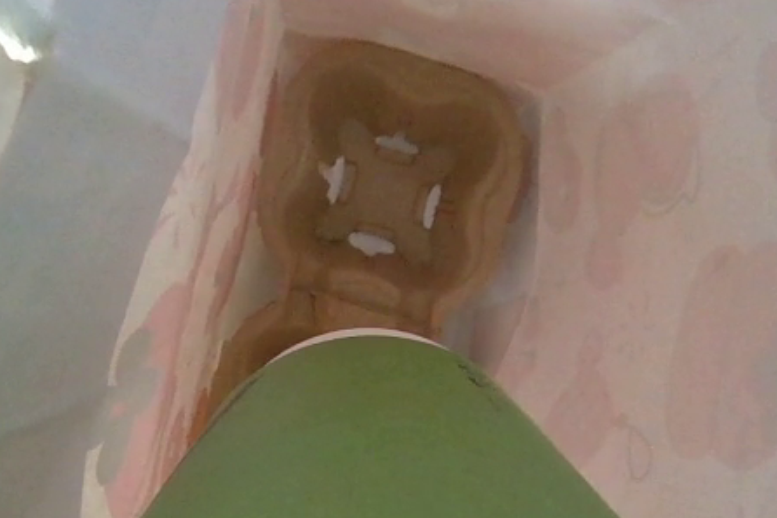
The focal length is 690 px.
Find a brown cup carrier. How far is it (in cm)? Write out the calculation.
Location: (394, 150)
Edges: (258, 217), (495, 268)
Size in the image = sqrt((495 - 258)^2 + (268 - 217)^2) = 242 px
Physical size: about 10.5 cm
Depth = focal length * physical size / size in the image = 690 * 10.5 / 242 = 29.9 cm
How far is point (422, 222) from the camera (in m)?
0.32
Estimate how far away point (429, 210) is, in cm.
31.9
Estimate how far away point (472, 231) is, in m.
0.30
